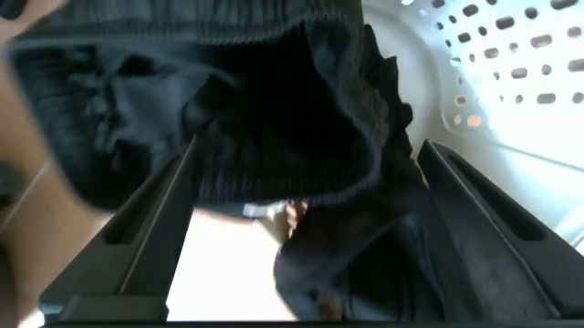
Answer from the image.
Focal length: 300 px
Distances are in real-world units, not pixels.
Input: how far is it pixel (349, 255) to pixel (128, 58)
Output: 8.4 in.
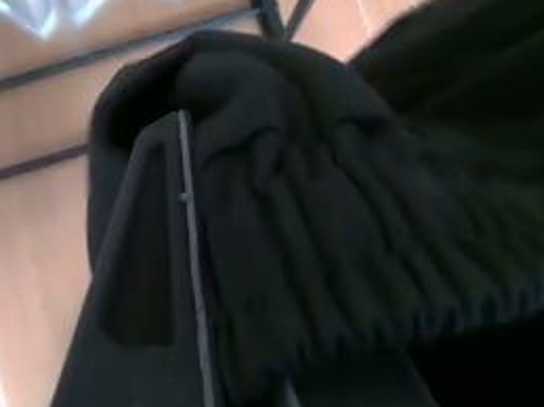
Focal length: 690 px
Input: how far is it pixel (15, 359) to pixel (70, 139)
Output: 16.3 in.
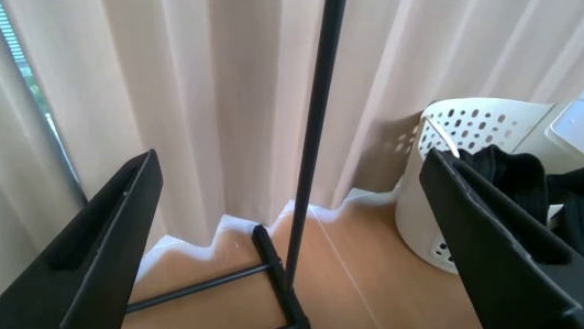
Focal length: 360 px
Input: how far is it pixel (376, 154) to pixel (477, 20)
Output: 15.5 in.
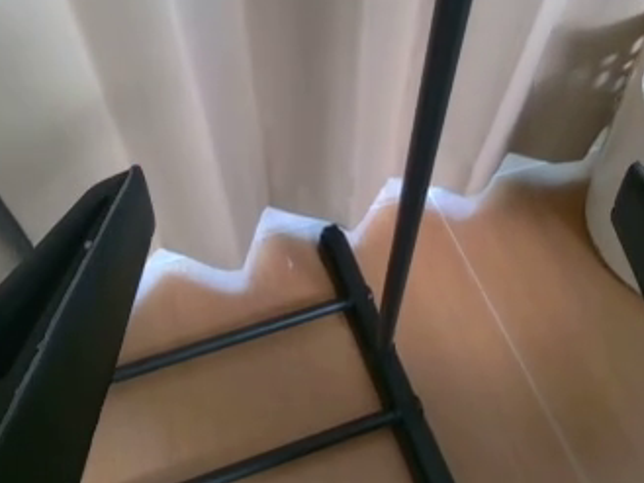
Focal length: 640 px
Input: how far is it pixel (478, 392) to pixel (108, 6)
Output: 25.1 in.
